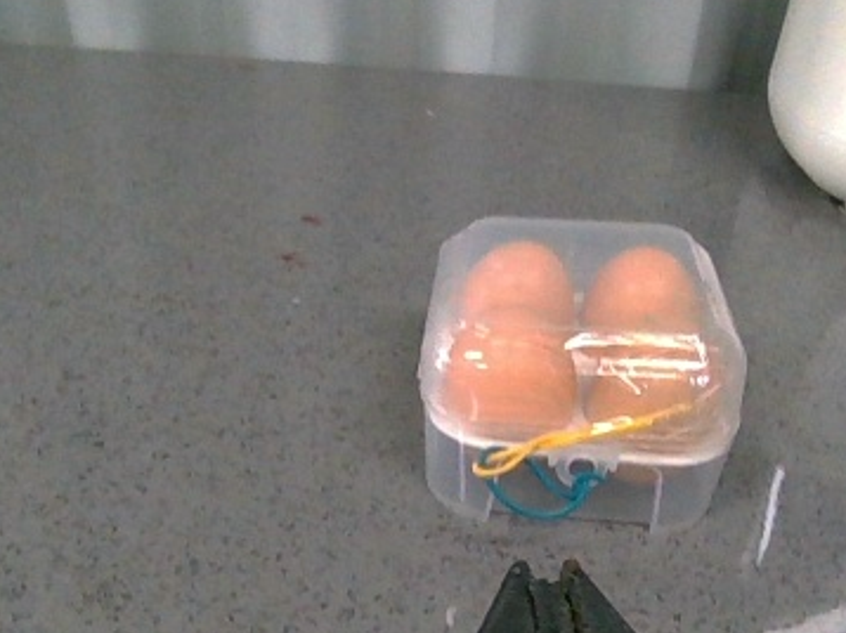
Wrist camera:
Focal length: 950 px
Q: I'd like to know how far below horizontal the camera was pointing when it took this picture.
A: 30 degrees
